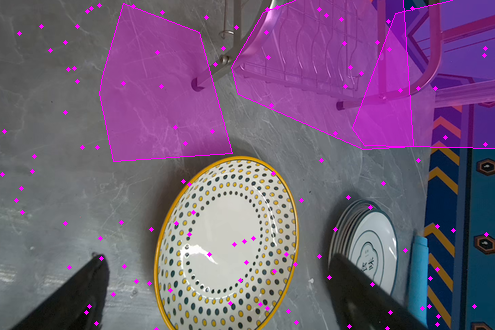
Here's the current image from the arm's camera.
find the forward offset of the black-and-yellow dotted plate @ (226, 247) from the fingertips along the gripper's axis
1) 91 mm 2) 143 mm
2) 143 mm
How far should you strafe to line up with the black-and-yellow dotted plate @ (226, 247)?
Right by 11 mm.
